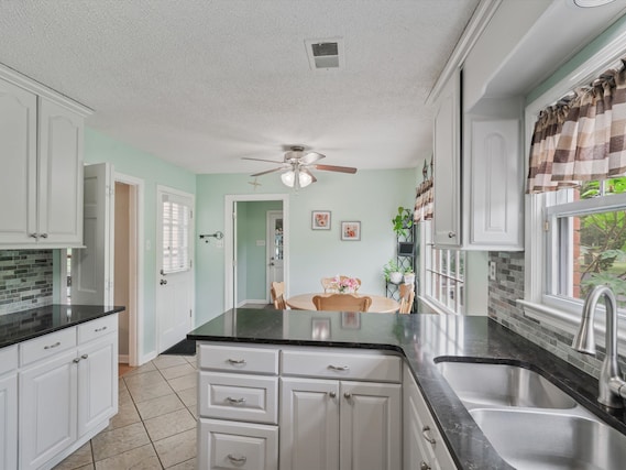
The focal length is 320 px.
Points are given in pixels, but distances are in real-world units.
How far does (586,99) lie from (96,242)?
9.92 feet

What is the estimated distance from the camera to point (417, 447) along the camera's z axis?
1.24 m

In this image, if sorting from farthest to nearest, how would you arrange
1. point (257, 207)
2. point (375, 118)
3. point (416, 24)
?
1. point (257, 207)
2. point (375, 118)
3. point (416, 24)

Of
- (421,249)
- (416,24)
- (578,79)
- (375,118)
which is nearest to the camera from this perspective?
(578,79)

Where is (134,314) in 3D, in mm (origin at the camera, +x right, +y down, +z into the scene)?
(-2005, 890, 3557)

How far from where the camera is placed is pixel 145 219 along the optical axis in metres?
3.68

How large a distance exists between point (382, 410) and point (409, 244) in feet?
10.5

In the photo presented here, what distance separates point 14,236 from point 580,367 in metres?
3.00

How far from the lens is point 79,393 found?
206 cm

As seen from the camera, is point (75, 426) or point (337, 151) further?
point (337, 151)

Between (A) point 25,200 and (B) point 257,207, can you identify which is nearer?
(A) point 25,200

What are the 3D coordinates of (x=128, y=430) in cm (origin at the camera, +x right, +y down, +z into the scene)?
(-139, 147, 237)

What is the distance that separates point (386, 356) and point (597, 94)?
132 cm

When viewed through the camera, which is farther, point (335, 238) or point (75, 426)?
point (335, 238)

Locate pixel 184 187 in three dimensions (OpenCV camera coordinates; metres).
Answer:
(-1.86, -0.68, 4.57)

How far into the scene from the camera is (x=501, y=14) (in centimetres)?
128

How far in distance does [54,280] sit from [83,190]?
75cm

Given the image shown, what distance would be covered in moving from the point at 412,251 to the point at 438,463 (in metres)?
3.69

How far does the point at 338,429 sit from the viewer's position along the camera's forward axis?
153cm

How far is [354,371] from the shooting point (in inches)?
60.5

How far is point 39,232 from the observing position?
2065 mm

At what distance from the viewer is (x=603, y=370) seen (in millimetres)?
1011

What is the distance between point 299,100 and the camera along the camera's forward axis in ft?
7.68
